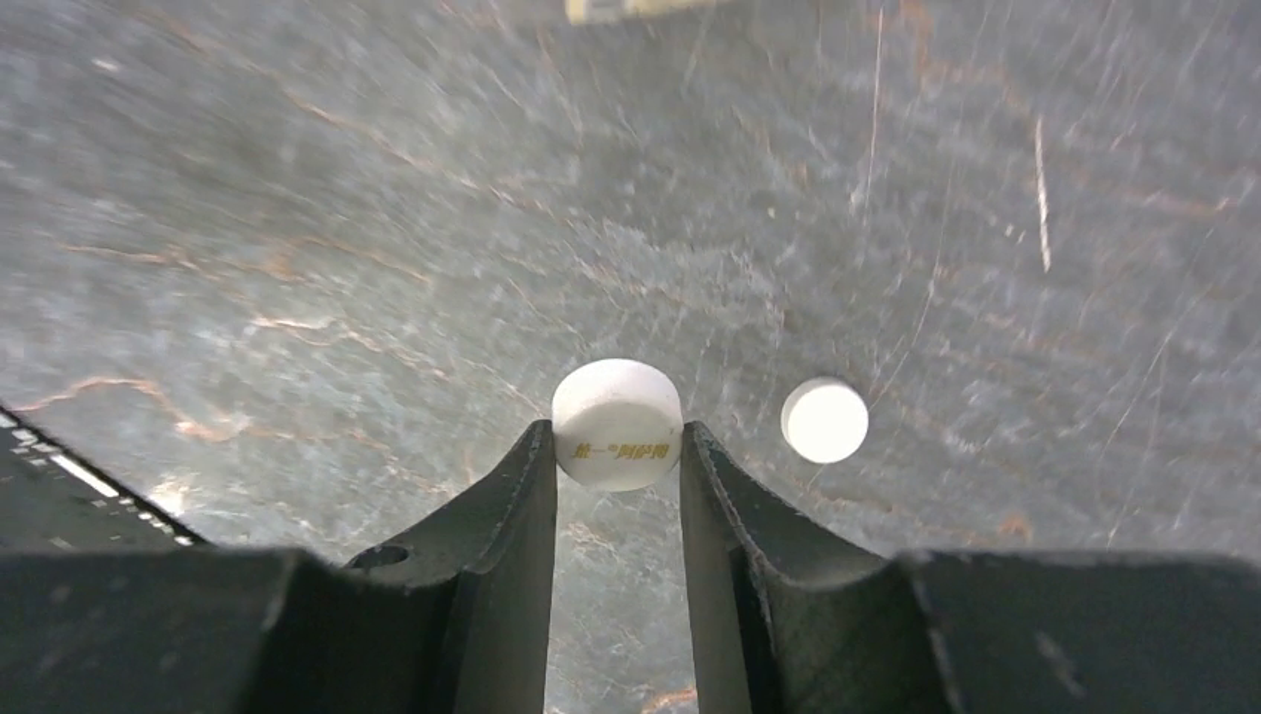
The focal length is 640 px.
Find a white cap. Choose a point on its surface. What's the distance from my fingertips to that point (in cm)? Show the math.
Where the fingertips would meet: pixel (620, 431), depth ≈ 15.0 cm
White cap: pixel (826, 409), depth ≈ 30.3 cm
Forward = object depth - fingertip depth = 30.3 - 15.0 = 15.3 cm
Right of the fingertips ≈ 9.5 cm
Down from the fingertips ≈ 0.7 cm
Straight-line distance = √(forward² + right² + down²) = √(15.3² + 9.5² + 0.7²) = 18.0 cm
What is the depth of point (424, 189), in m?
0.286
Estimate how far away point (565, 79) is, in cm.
27.9
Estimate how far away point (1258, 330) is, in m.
0.316
